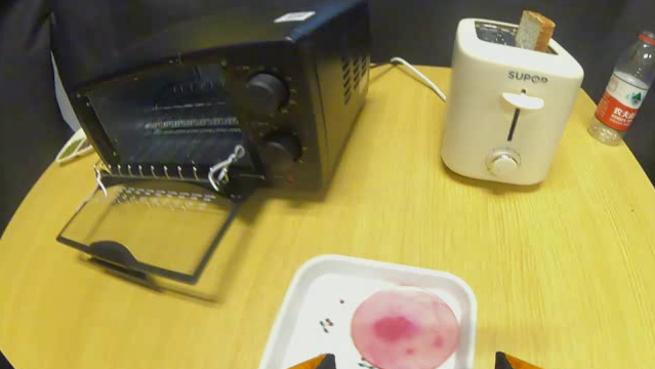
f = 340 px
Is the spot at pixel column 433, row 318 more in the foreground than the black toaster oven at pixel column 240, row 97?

yes

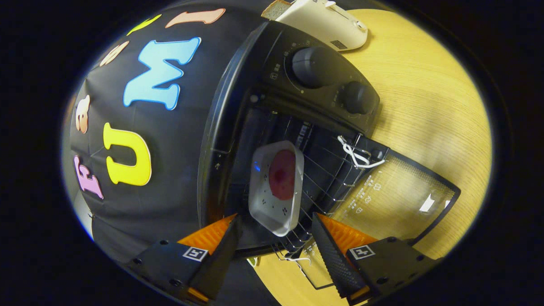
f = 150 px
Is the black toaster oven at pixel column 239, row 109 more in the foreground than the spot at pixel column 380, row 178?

yes

